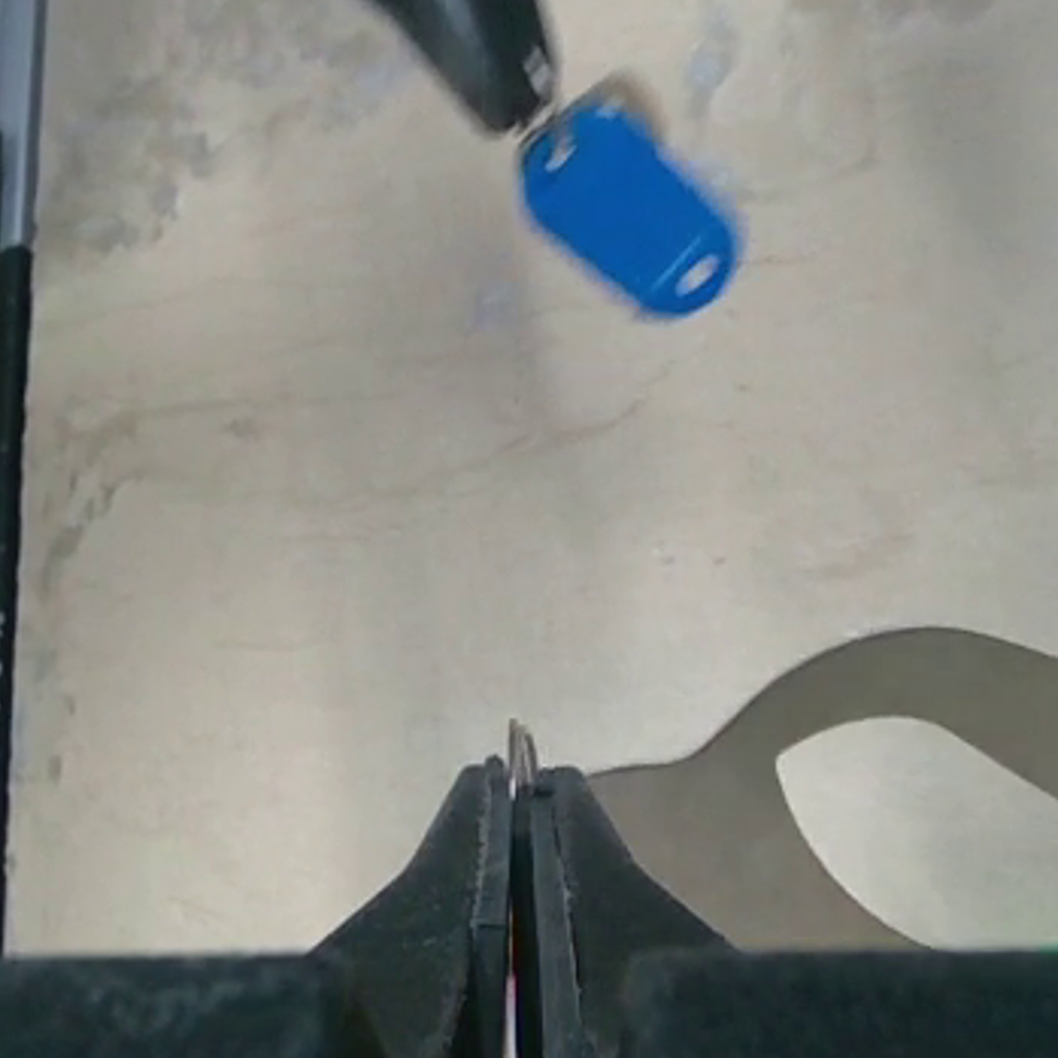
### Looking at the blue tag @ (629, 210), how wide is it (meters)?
0.022

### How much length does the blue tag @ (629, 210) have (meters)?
0.041

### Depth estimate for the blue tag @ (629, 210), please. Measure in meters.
0.210

